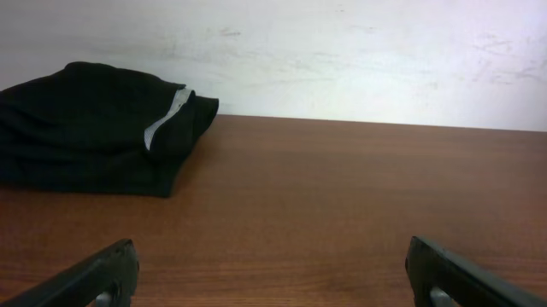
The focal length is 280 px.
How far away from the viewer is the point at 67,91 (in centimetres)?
42.1

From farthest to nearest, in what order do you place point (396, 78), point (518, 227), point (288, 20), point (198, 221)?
1. point (396, 78)
2. point (288, 20)
3. point (518, 227)
4. point (198, 221)

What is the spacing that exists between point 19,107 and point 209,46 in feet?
1.044

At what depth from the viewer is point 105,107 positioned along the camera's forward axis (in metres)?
0.411

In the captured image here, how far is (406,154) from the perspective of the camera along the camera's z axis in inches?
20.65

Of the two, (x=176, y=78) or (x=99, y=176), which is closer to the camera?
(x=99, y=176)

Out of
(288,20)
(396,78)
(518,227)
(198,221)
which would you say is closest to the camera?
(198,221)

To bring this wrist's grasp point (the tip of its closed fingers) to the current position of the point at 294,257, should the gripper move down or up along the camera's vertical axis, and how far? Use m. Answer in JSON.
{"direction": "down", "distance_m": 0.079}

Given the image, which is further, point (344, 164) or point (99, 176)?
point (344, 164)

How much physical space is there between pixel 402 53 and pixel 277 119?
0.295 metres

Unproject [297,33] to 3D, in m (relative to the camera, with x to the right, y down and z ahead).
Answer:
(0.045, -0.236, 0.541)

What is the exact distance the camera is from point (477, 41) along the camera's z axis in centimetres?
56.8

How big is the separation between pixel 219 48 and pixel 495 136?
649 mm

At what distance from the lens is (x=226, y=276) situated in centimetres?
27.4

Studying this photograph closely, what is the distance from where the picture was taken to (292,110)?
619mm

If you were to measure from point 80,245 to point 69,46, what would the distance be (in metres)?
0.430

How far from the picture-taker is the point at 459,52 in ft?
1.891

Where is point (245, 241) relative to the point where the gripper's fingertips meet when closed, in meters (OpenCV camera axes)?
(-0.032, 0.066, 0.219)

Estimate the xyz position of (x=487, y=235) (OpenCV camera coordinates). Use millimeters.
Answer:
(274, 106, 354)

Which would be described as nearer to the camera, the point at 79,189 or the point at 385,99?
the point at 79,189

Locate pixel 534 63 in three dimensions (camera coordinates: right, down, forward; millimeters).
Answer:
(565, -198, 599)

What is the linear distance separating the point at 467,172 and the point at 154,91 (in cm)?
56.5

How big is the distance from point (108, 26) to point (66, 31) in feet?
0.267

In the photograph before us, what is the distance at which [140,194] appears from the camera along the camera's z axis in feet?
1.205

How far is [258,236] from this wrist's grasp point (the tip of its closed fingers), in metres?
0.236

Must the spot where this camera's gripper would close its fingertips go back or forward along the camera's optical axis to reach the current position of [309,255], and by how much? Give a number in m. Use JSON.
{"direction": "forward", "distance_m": 0.210}

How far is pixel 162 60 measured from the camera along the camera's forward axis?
1.808 feet
